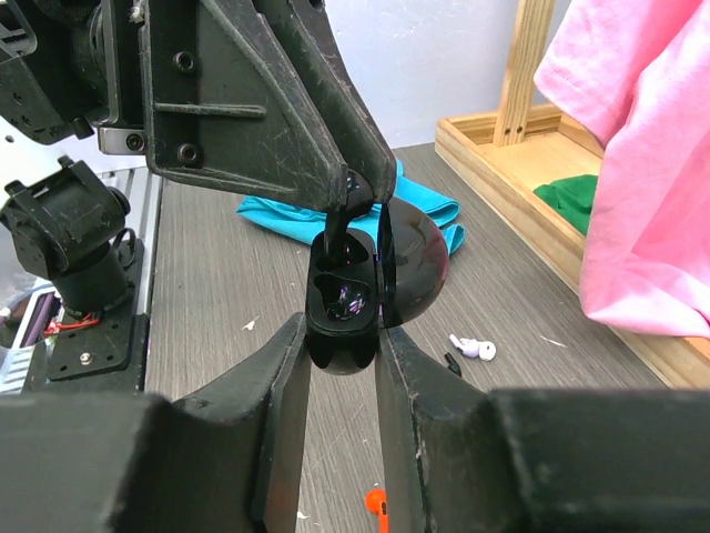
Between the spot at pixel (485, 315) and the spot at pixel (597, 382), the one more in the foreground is the spot at pixel (597, 382).
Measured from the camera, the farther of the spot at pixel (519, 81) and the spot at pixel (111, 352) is the spot at pixel (519, 81).
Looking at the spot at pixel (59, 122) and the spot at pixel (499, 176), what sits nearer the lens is the spot at pixel (59, 122).
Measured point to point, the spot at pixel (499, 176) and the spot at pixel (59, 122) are 46.3 cm apart.
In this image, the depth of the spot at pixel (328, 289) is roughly 12.6 cm.
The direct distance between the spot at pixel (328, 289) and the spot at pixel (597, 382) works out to 34.3 cm.
